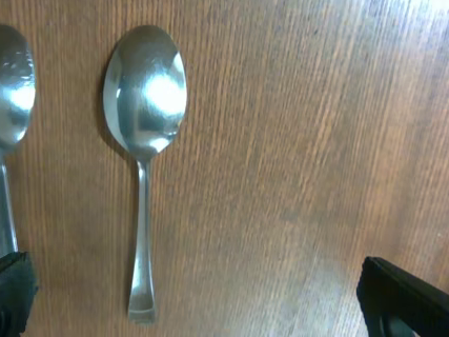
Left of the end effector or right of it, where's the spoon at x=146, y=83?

left

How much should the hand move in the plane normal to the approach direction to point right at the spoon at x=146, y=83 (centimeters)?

left 2.4 / up 2.9

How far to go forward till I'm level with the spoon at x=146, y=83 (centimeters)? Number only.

9.4

